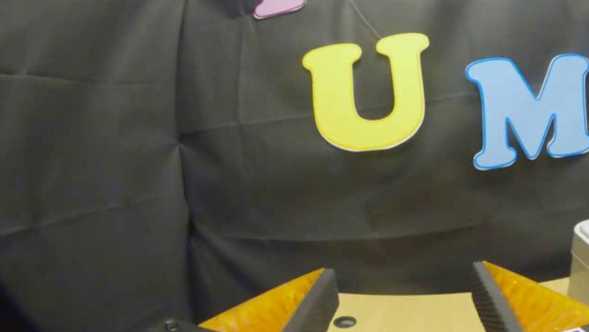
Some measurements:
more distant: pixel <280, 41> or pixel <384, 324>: Pixel <280, 41>.
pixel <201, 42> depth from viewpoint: 92 cm.
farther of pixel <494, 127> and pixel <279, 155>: Pixel <279, 155>.
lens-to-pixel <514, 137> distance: 55 cm.
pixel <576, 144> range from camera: 46 cm.
